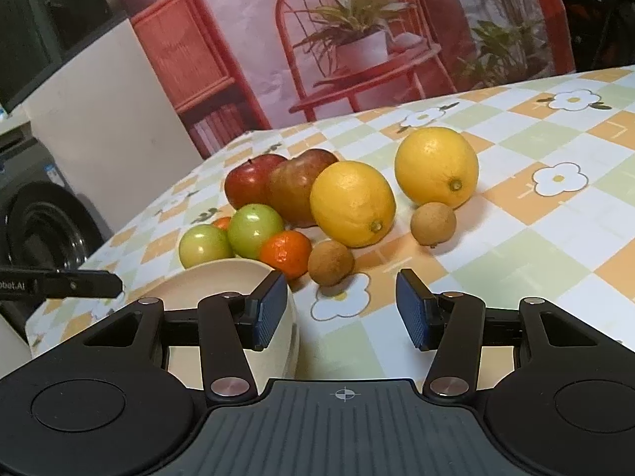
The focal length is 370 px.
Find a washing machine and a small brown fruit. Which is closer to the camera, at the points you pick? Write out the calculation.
Washing machine: at (21, 214), depth ≈ 86.0 cm
Small brown fruit: at (433, 223), depth ≈ 21.6 cm
Depths: 21.6 < 86.0
Answer: small brown fruit
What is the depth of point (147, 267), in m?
0.383
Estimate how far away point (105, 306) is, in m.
0.344
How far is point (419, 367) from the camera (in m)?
0.155
